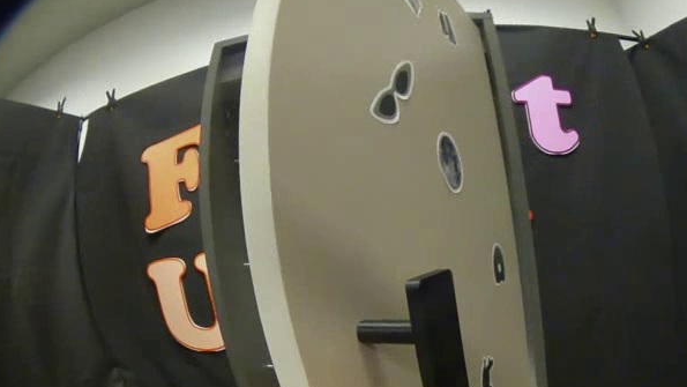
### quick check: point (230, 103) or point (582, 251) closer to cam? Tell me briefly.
Point (230, 103), it seems.

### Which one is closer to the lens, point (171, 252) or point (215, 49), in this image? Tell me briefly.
Point (215, 49) is closest.

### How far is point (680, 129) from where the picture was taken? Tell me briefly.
Point (680, 129) sits about 849 mm away.

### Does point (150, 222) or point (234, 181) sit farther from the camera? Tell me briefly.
Point (150, 222), by depth.

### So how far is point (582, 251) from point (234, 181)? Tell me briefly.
About 930 mm, straight-line.

